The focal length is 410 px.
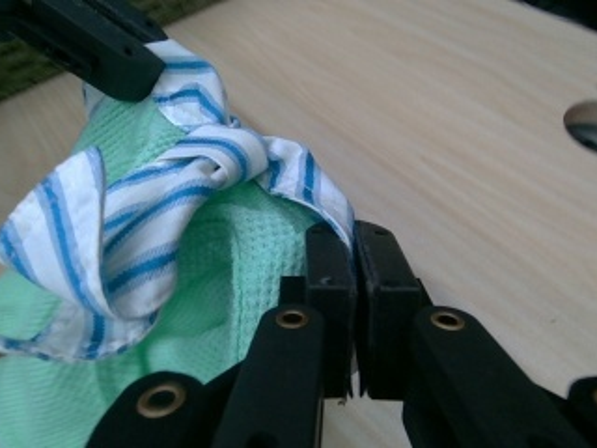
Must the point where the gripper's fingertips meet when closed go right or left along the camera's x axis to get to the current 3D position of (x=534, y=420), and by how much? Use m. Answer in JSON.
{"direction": "right", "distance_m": 0.017}

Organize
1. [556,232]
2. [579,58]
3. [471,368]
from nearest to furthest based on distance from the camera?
1. [471,368]
2. [556,232]
3. [579,58]

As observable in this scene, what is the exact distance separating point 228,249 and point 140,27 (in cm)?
8.0

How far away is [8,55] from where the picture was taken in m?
0.27

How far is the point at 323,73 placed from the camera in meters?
0.28

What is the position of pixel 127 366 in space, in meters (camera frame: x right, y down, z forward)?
(-0.062, 0.052, 0.149)

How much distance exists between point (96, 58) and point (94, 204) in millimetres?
61

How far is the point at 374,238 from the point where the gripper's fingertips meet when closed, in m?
0.02

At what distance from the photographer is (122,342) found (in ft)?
0.30

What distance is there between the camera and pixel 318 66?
0.28 m

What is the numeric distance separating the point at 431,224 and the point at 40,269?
0.17m

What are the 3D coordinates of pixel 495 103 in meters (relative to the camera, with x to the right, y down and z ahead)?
(0.123, -0.075, 0.250)

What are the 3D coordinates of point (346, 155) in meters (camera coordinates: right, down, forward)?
(0.028, -0.040, 0.235)

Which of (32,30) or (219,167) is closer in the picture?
(219,167)

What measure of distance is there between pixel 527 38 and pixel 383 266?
11.39 inches

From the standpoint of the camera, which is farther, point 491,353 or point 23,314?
point 23,314

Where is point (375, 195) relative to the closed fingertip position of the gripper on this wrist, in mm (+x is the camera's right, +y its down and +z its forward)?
(31, -22, 106)

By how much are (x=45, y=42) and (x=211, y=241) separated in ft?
0.28

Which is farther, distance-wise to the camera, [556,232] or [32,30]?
[556,232]

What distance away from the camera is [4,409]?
0.508ft

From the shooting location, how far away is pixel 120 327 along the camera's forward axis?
9.1cm

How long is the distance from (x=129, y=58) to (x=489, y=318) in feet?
0.56

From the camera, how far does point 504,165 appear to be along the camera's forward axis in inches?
8.78

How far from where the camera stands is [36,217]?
0.08 metres

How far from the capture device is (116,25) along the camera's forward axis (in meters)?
0.13

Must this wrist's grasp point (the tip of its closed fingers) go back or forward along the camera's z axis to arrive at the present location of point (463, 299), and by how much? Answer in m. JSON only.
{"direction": "forward", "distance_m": 0.070}

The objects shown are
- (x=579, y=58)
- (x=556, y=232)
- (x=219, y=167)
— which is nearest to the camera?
(x=219, y=167)
